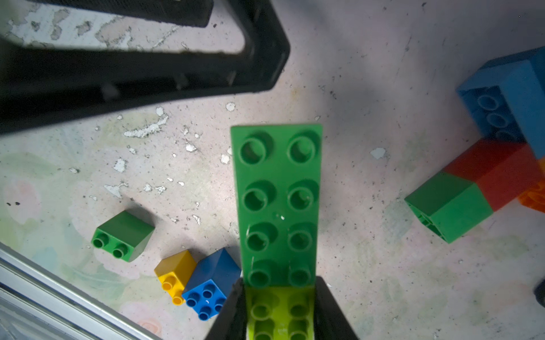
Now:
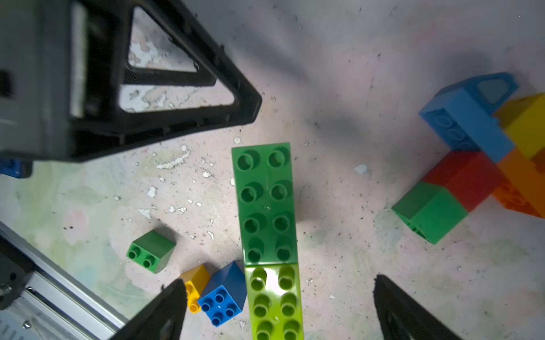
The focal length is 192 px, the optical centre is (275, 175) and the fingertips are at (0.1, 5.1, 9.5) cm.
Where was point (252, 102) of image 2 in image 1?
[274, 53]
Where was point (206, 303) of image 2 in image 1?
[192, 298]
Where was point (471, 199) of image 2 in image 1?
[500, 198]
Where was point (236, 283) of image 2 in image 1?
[226, 271]
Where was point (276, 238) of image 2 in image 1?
[292, 258]
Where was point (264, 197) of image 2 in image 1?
[277, 201]
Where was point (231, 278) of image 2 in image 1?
[221, 268]
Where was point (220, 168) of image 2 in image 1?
[208, 141]
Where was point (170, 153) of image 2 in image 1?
[141, 117]
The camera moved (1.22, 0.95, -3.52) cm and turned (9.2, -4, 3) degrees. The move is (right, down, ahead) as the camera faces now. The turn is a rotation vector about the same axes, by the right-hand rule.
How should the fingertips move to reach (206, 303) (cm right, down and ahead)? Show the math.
Same point in image 1: (192, 298)
Lens distortion: small
With the camera's turn undone = (192, 298) rotated by (-9.2, 4, -3) degrees = (206, 347)
Disparity in y = 347 - 303 = 44 px
Pixels from centre = 347 - 175 = 172 px
Depth = (focal length * move down - pixels from centre * move ahead) / disparity = (192 * 0.95 - 172 * (-3.52)) / 44 = (182.4 - (-605.44)) / 44 = 787.84 / 44 = 17.9 cm
Right of the camera: about -6.5 cm
Down from the camera: about 11.1 cm
Offset = (right, down, depth) - fingertips = (-6.5, 11.1, 17.9) - (0.1, 5.1, 9.5) = (-6.6, 6.0, 8.4) cm
Is that point where the fingertips would close? no
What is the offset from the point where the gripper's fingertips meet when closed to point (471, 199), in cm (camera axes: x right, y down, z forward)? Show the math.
Same point in image 1: (500, 198)
Lens distortion: small
With the camera's turn undone = (500, 198) rotated by (-9.2, 4, -3) degrees = (544, 220)
Disparity in x = 544 - 471 = 73 px
Pixels from centre = 544 - 275 = 269 px
Depth = (focal length * move right - pixels from centre * move ahead) / disparity = (192 * 1.22 - 269 * (-3.52)) / 73 = (234.24 - (-946.88)) / 73 = 1181.12 / 73 = 16.2 cm
Right of the camera = (x - centre x) * depth / focal length = (471 - 275) * 16.2 / 192 = 16.5 cm
Down from the camera = (y - centre y) * depth / focal length = (199 - 175) * 16.2 / 192 = 2.0 cm
Offset = (right, down, depth) - fingertips = (16.5, 2.0, 16.2) - (0.1, 5.1, 9.5) = (16.4, -3.1, 6.7) cm
Is that point where the fingertips would close? no
